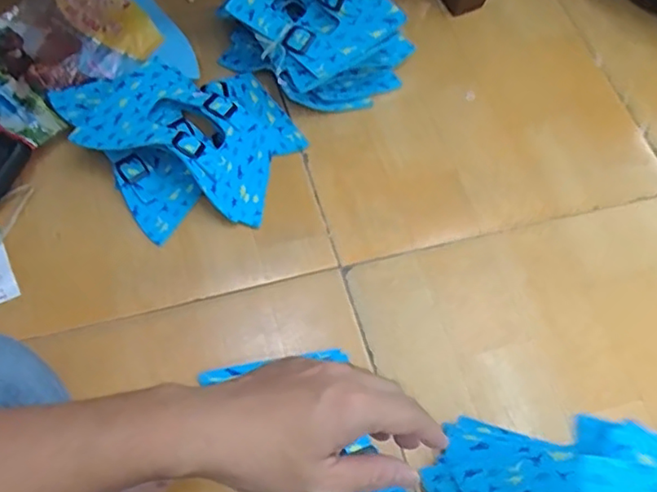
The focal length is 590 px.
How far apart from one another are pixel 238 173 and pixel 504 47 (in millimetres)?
395

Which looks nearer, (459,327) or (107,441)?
(107,441)

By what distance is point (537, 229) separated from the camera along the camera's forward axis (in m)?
0.688

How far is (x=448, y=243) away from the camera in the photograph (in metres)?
0.665

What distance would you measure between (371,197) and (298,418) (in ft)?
1.358

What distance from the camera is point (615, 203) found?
2.350 feet

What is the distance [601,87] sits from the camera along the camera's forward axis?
785 millimetres

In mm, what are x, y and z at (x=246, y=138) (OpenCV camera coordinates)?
(-93, -121, 663)

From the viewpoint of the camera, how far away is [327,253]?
639 mm

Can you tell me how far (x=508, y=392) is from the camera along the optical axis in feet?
1.953

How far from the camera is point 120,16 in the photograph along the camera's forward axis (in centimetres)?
68.9

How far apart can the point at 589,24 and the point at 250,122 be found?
0.478 m

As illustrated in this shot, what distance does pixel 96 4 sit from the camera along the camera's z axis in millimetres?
689

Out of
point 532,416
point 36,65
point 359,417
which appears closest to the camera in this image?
point 359,417

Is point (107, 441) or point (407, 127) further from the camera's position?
point (407, 127)

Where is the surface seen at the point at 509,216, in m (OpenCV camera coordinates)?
(0.196, -0.032, 0.691)

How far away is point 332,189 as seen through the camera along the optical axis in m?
0.675

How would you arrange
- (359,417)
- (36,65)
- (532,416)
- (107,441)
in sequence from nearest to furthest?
(107,441), (359,417), (532,416), (36,65)

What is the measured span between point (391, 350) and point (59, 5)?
562 mm

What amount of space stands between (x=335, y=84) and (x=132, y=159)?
0.250 m

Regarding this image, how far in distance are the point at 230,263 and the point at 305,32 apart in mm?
272

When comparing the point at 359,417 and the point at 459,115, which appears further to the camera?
the point at 459,115

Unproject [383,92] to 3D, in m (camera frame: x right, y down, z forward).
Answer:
(0.064, -0.187, 0.746)
